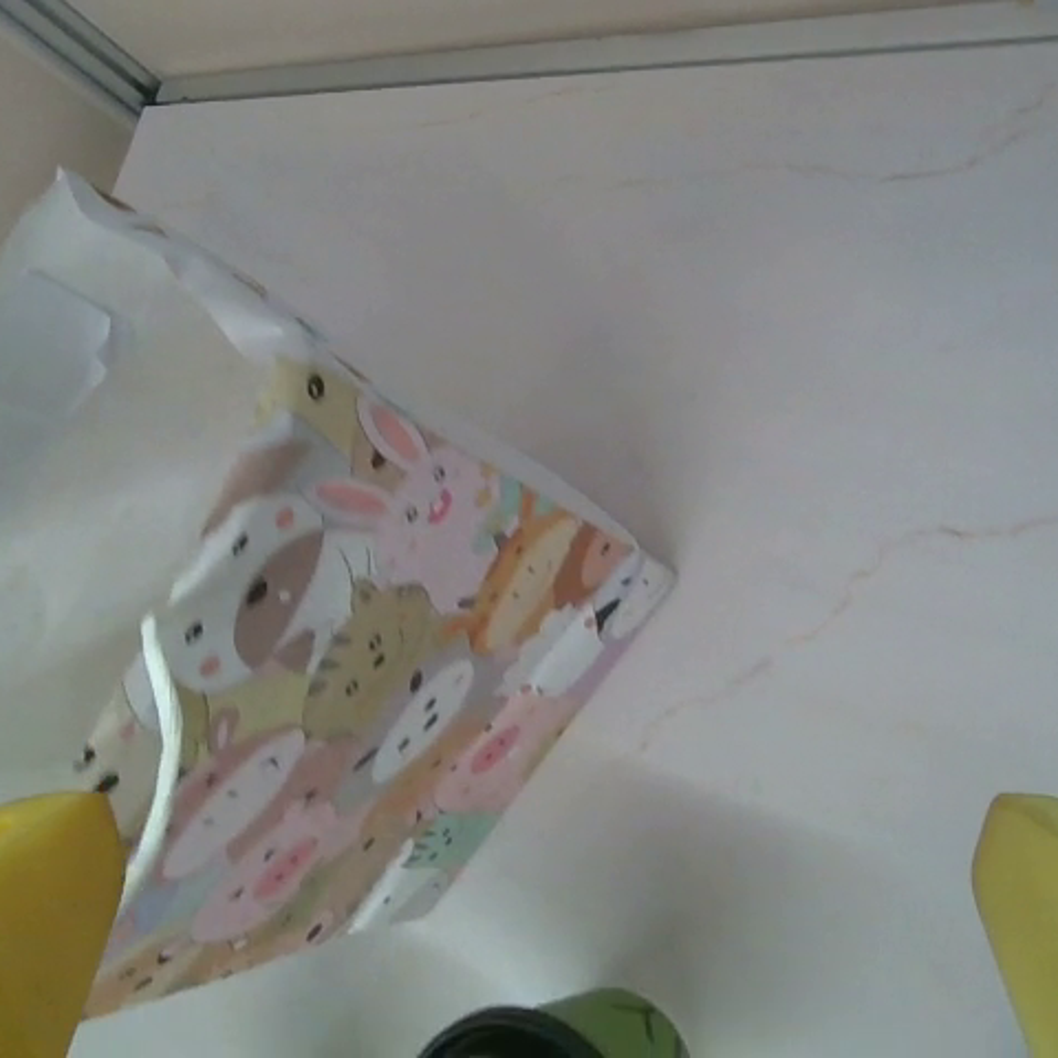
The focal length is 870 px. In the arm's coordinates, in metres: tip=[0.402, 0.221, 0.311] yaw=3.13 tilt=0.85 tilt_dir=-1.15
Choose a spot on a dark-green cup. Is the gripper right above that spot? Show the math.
Dark-green cup: pixel (611, 1023)
Where the gripper would land: (856, 799)
Offset right in the image ≈ -0.085 m
Offset up in the image ≈ -0.078 m
Image right, in the arm's axes = (cos(yaw), sin(yaw)) = (cos(3.13), sin(3.13)) = (-1.000, 0.012)
Image up, in the arm's axes = (-sin(yaw), cos(yaw)) = (-0.012, -1.000)
Move = offset right * image right + offset up * image up = -0.085 * (-1.000, 0.012) + (-0.078) * (-0.012, -1.000) = (0.086, 0.077) m
New position = tip + move = (0.402, 0.221) + (0.086, 0.077) = (0.488, 0.298) m
Length of the move = sqrt(0.086^2 + 0.077^2) = 0.115 m
Lined up (within 0.02 m)? 0.115 >= 0.02, so no
